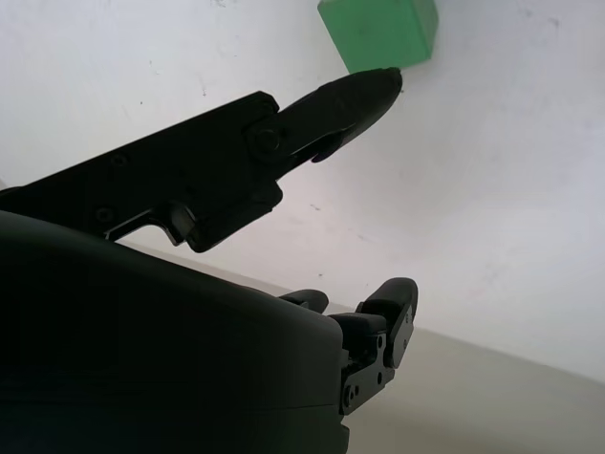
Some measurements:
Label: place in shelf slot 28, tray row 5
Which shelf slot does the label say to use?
Shelf slot 28

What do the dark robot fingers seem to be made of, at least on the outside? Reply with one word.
Plastic

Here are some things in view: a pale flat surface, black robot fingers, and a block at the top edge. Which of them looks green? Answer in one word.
Block

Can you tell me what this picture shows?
A black robotic hand with jointed fingers reaches over a pale, slightly marked surface, with a green block partly in view at the top.

checking depth order, the spot at 7,170 or the green block at pixel 378,30 nearer the camera?
The green block at pixel 378,30.

